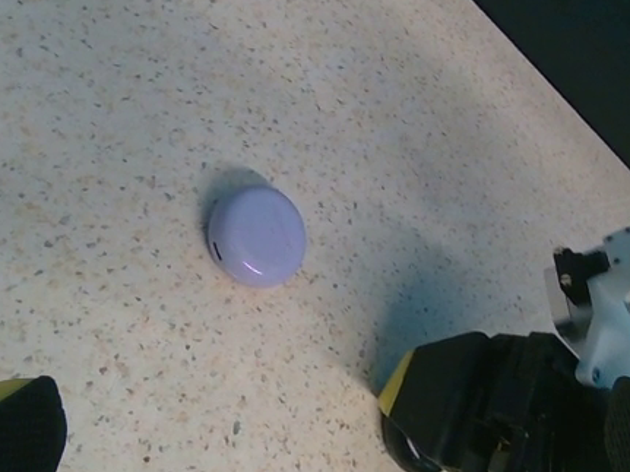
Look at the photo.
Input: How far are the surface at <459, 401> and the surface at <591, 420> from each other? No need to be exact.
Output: 5 cm
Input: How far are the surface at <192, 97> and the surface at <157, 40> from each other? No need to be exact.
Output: 3 cm
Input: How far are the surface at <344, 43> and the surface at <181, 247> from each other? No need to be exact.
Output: 19 cm
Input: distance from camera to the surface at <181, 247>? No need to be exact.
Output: 26 cm
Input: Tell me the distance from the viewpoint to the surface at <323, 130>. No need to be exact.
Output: 33 cm
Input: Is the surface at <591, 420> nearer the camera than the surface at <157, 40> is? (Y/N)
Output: Y
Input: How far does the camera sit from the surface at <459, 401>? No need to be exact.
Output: 25 cm
